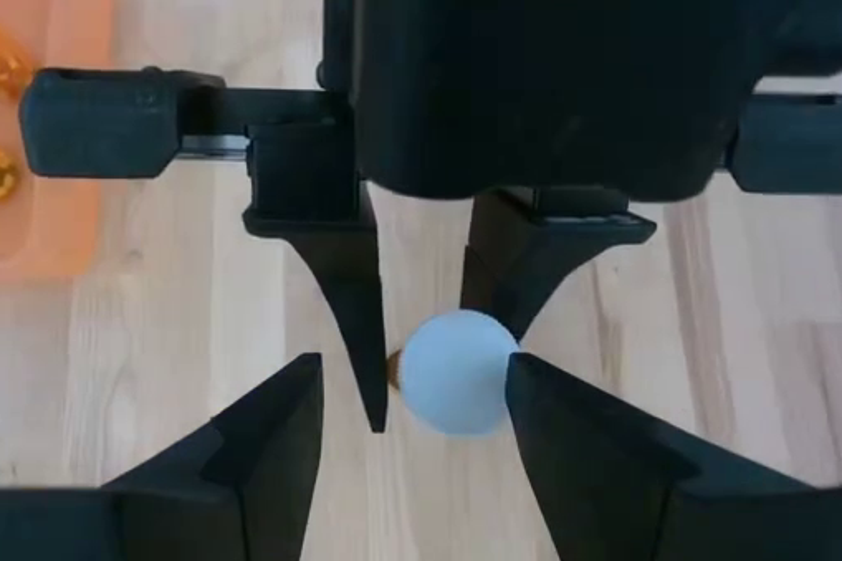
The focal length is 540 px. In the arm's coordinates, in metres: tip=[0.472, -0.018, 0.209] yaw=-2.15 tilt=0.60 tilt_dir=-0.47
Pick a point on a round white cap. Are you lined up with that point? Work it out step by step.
Round white cap: at (457, 369)
Where the gripper would land if it went straight down: (419, 379)
Error right in the image ≈ 0.008 m
Error up in the image ≈ 0.002 m
Image right, in the arm's axes = (cos(yaw), sin(yaw)) = (cos(-2.15), sin(-2.15)) = (-0.547, -0.837)
Image up, in the arm's axes = (-sin(yaw), cos(yaw)) = (0.837, -0.547)
Move = error right * image right + error up * image up = 0.008 * (-0.547, -0.837) + 0.002 * (0.837, -0.547) = (-0.003, -0.008) m
Goal = tip + move = (0.472, -0.018) + (-0.003, -0.008) = (0.469, -0.026) m
Length of the move = sqrt((-0.003)^2 + (-0.008)^2) = 0.009 m
Lined up (within 0.02 m)? 0.009 < 0.02, so yes
